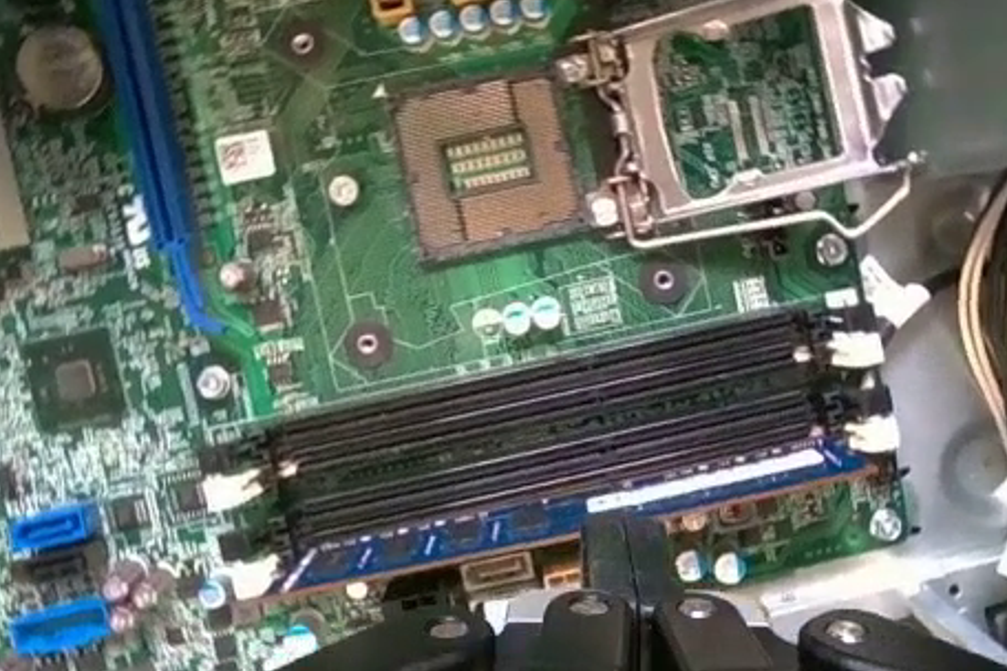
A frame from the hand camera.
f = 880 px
| the green motherboard z-depth | 214 mm |
| the ram z-depth | 198 mm |
| the processor socket z-depth | 214 mm |
| estimated width of the processor socket | 39 mm |
